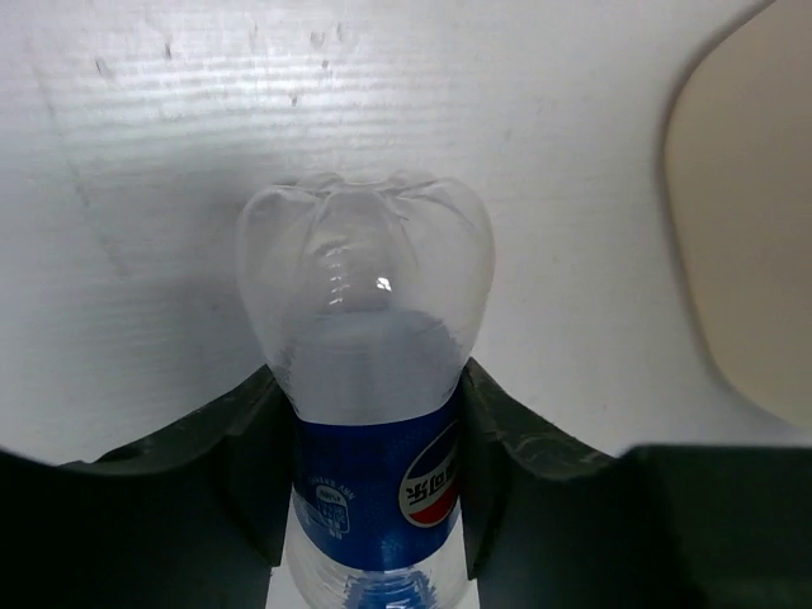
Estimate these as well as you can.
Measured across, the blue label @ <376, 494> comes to 4.1 centimetres.
